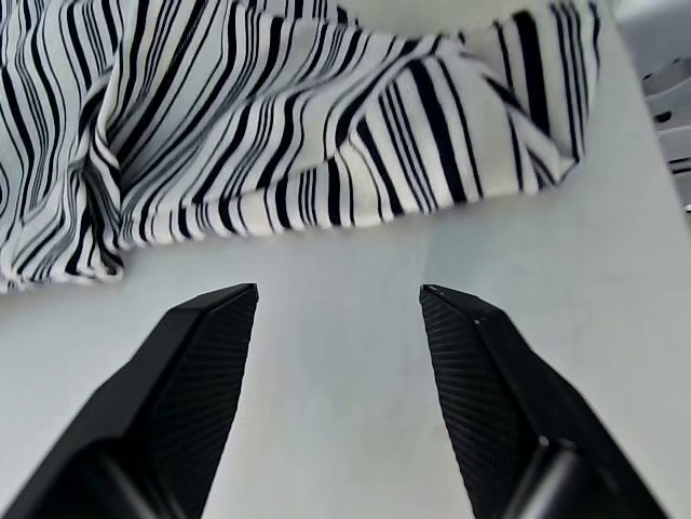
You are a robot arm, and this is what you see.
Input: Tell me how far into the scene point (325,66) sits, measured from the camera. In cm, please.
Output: About 14.5 centimetres
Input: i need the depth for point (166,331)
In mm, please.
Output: About 64 millimetres
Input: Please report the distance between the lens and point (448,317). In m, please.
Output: About 0.078 metres
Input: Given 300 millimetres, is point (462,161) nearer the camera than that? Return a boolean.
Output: True
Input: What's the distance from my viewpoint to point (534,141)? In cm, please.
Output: About 11.7 centimetres
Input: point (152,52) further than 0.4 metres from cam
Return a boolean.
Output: False
